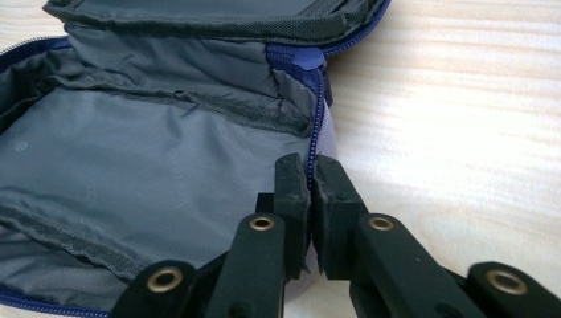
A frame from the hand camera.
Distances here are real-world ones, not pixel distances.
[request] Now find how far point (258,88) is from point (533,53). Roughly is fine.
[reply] 14 centimeters
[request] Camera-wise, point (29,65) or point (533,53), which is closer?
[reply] point (533,53)
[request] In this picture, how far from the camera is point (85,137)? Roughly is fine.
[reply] 18 centimeters
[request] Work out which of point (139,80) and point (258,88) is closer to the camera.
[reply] point (258,88)
